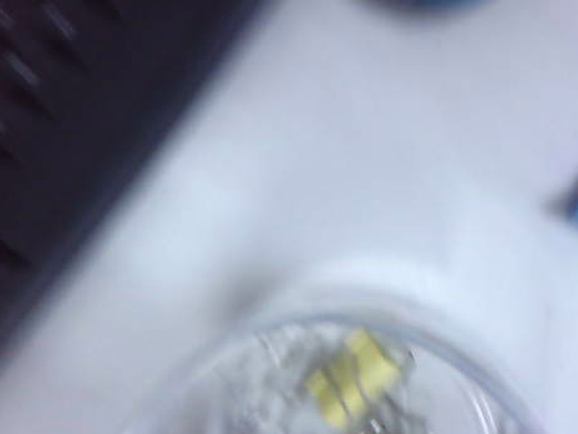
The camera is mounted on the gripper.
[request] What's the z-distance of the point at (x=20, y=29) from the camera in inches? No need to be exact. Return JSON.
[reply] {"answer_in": 7}
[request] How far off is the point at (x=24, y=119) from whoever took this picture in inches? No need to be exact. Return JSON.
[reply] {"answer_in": 7}
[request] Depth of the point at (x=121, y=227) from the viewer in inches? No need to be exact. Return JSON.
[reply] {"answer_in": 8}
